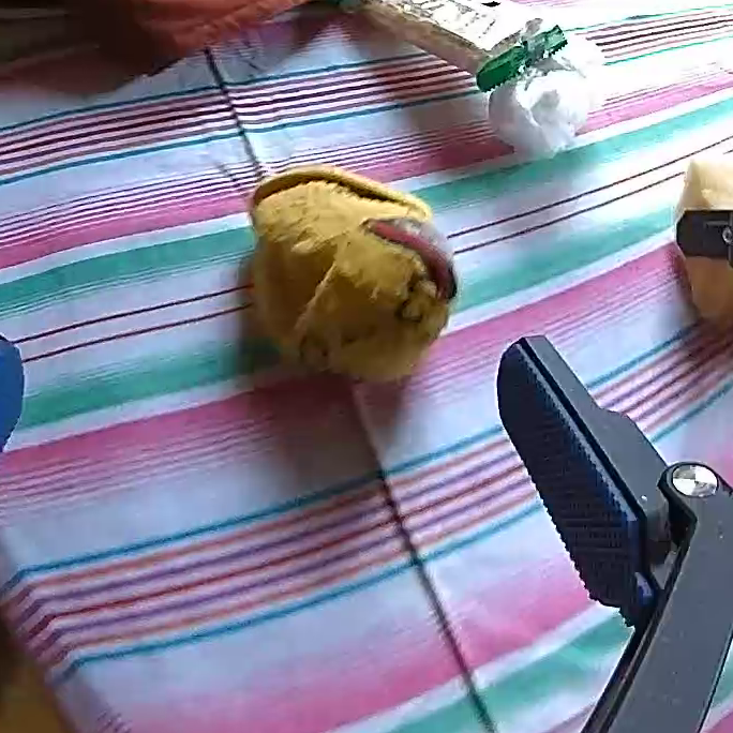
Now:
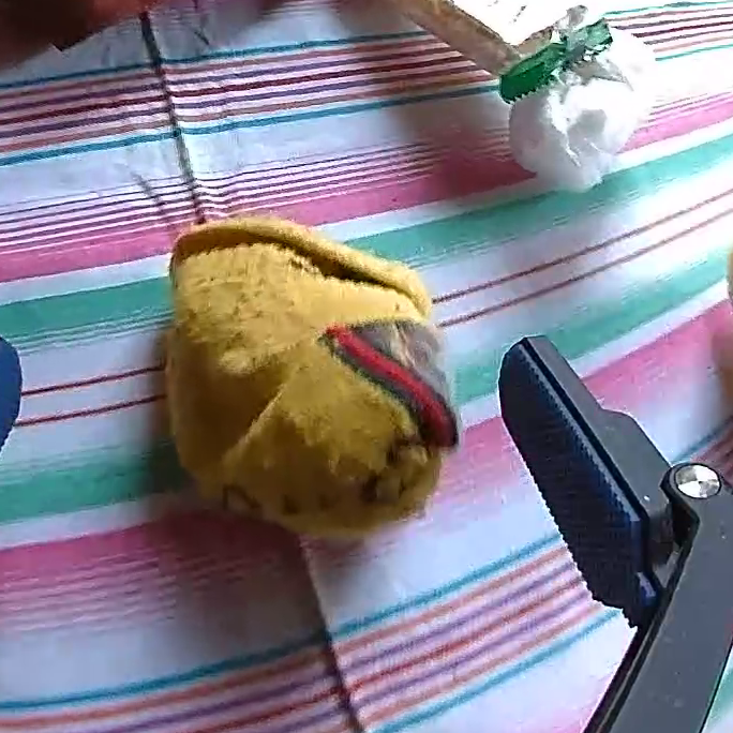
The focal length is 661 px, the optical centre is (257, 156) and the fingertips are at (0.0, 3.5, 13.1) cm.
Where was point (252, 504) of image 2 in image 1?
[322, 348]
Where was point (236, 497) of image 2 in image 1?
[310, 347]
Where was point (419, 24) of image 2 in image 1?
[416, 45]
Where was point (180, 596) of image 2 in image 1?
[269, 445]
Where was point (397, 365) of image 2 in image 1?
[409, 237]
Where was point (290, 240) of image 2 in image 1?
[334, 177]
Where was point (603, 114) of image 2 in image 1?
[557, 93]
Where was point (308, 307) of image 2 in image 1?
[350, 212]
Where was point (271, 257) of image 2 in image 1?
[321, 188]
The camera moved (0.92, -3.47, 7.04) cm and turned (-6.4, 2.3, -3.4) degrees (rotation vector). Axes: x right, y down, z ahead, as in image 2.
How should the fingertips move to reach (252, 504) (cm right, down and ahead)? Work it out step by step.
In image 1: (322, 348)
Lens distortion: too large to triangulate
Depth by eye ≈ 12.0 cm
Right of the camera ≈ -0.1 cm
Down from the camera ≈ 7.0 cm
From the fingertips = (right, down, depth) − fingertips = (-0.1, 7.0, 12.0) − (0.0, 3.5, 13.1) = (-0.1, 3.5, -1.1) cm
Between the fingers? no
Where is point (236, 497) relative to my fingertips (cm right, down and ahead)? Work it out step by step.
In image 1: (310, 347)
Lens distortion: too large to triangulate
Depth by eye ≈ 12.3 cm
Right of the camera ≈ -0.4 cm
Down from the camera ≈ 7.0 cm
From the fingertips = (right, down, depth) − fingertips = (-0.4, 7.0, 12.3) − (0.0, 3.5, 13.1) = (-0.4, 3.5, -0.8) cm
Between the fingers? no
